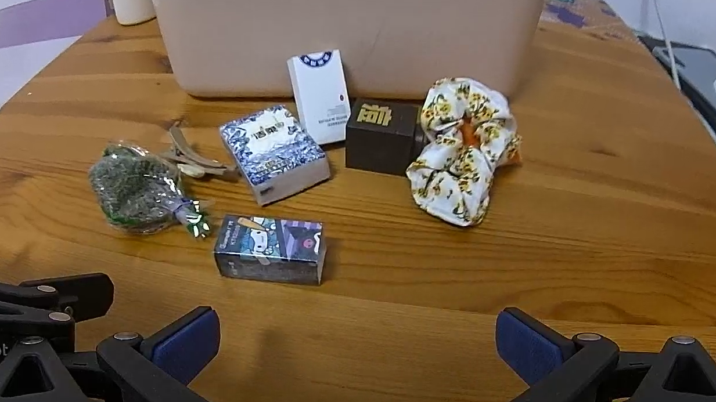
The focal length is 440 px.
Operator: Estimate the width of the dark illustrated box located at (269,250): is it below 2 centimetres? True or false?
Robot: False.
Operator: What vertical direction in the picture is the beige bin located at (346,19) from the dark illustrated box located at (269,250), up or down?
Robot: Up.
